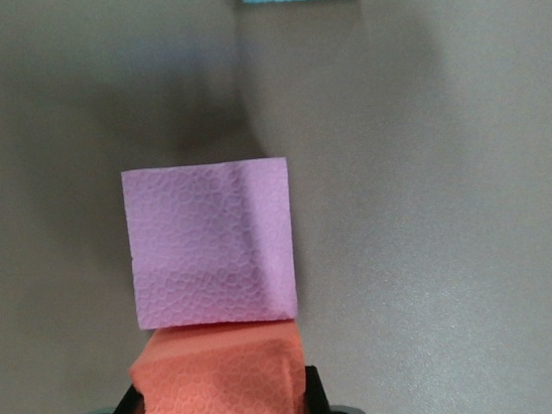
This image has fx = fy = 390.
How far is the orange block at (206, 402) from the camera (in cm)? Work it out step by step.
Physical size ≈ 5.4 cm
Edge pixels: (146, 406), (303, 398)
Size in pixels = sqrt((303 - 146)^2 + (406 - 398)^2) = 157 px
Depth = focal length * physical size / size in pixels = 390 * 5.4 / 157 = 13.4 cm
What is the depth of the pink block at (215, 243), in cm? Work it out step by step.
Physical size ≈ 6.0 cm
Edge pixels: (131, 251), (290, 237)
Size in pixels = sqrt((290 - 131)^2 + (251 - 237)^2) = 160 px
Depth = focal length * physical size / size in pixels = 390 * 6.0 / 160 = 14.6 cm
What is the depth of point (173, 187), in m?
0.144
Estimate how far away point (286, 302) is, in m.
0.145
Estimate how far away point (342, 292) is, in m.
0.203
